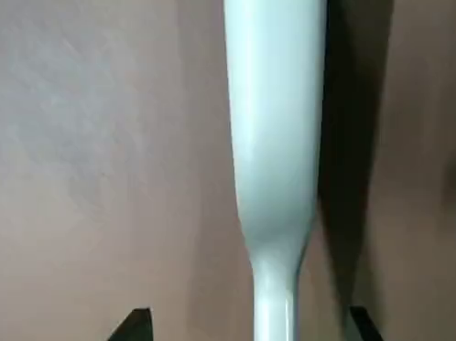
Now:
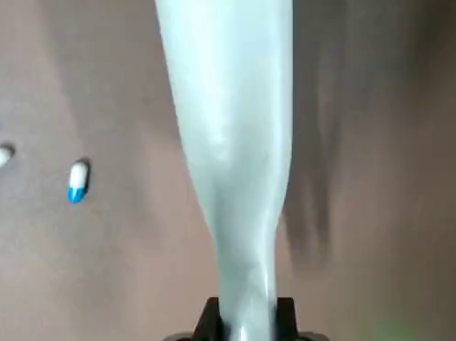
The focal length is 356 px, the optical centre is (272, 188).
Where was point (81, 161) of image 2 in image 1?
out of view
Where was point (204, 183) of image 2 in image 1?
moved
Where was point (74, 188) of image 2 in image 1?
out of view
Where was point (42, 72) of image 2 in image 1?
out of view
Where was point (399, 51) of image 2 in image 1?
out of view
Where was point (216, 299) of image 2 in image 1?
on the gripper
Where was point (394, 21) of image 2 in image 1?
out of view
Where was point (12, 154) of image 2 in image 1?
out of view
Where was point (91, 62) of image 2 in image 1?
out of view
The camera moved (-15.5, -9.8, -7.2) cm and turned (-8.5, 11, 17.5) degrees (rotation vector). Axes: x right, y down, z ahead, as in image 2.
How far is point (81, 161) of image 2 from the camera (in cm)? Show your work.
Same point in image 1: out of view, so can't triangulate
Estimated depth ≈ 17.5 cm
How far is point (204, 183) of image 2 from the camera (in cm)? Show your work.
Same point in image 1: it moved, so can't triangulate
Estimated depth ≈ 11.2 cm
